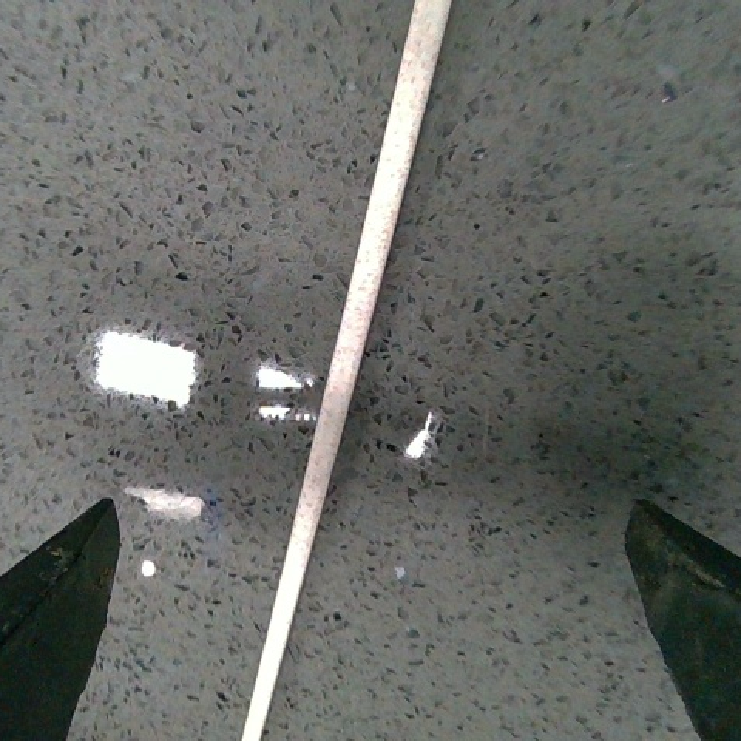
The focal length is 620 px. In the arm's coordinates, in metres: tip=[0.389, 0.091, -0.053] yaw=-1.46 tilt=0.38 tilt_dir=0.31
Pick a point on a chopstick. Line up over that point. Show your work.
Chopstick: pixel (352, 338)
Where the gripper would land: (358, 440)
Gap right in the image ~ -0.002 m
Gap up in the image ~ 0.025 m
Image right, in the arm's axes = (cos(yaw), sin(yaw)) = (cos(-1.46), sin(-1.46)) = (0.111, -0.994)
Image up, in the arm's axes = (-sin(yaw), cos(yaw)) = (0.994, 0.111)
Move = gap right * image right + gap up * image up = -0.002 * (0.111, -0.994) + 0.025 * (0.994, 0.111) = (0.025, 0.005) m
Goal = tip + move = (0.389, 0.091) + (0.025, 0.005) = (0.414, 0.096) m
Distance to move = sqrt(0.025**2 + 0.005**2) = 0.025 m
Lined up to begin with (within 0.02 m)? 0.025 >= 0.02, so no
